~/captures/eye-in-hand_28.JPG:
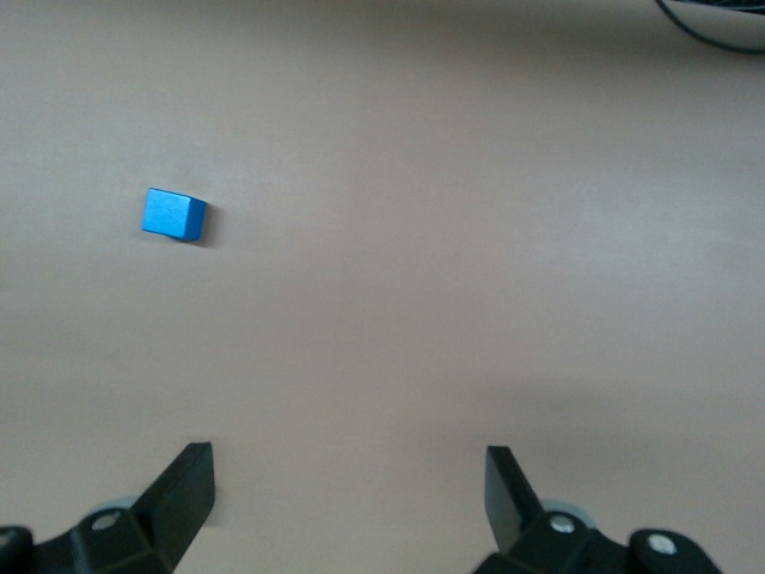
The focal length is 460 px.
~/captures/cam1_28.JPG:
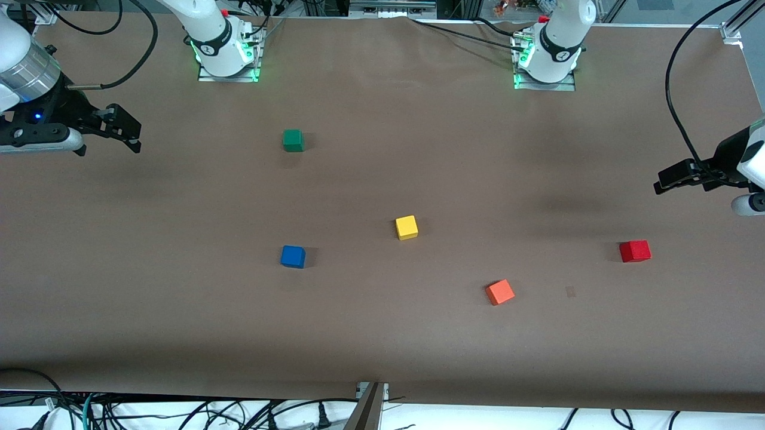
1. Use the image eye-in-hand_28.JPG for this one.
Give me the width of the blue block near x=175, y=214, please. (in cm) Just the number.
6.6
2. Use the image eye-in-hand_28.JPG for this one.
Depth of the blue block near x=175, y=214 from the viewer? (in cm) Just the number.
51.5
